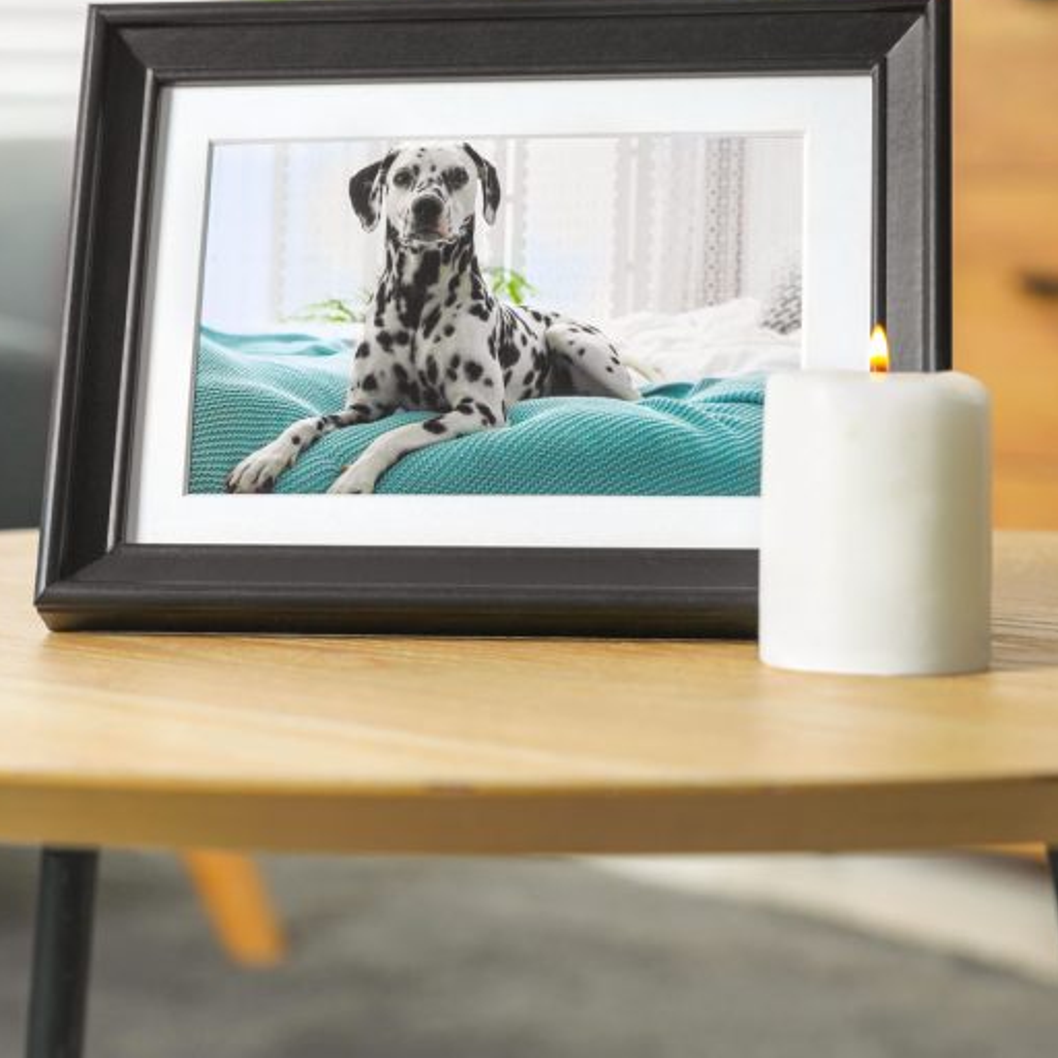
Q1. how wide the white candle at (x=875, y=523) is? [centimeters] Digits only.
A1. 6.1

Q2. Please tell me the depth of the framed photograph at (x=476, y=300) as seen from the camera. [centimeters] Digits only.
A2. 107.4

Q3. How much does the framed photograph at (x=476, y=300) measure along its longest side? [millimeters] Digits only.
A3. 279

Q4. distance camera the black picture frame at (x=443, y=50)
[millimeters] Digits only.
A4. 1108

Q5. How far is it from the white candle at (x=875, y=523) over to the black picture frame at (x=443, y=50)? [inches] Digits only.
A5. 8.9

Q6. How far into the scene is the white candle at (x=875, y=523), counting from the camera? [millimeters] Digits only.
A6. 964

